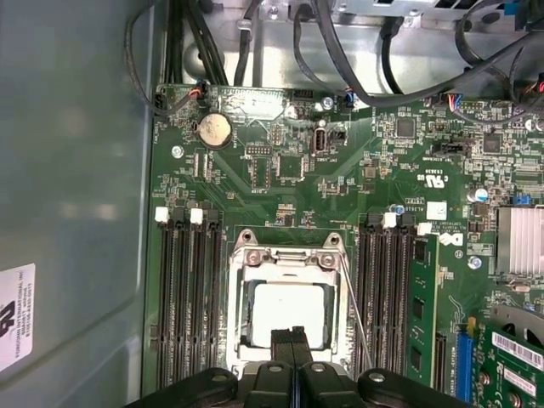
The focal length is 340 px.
What depth does the camera see the cpu cover @ (240, 297) at, in m?

Around 0.210 m

Tell me how far it is between the locking lever @ (356, 314) and the cpu cover @ (240, 297). [m]

Around 0.074 m

The motherboard @ (280, 169) and the point at (405, 244): distance, in m?

Around 0.092 m

